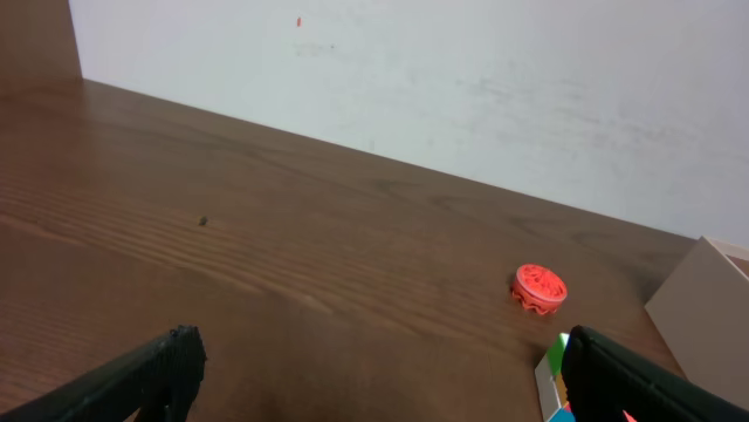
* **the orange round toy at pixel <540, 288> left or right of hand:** right
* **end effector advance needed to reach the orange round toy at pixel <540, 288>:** 0.234 metres
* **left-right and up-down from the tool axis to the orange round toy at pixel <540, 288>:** right 0.162 metres and down 0.162 metres
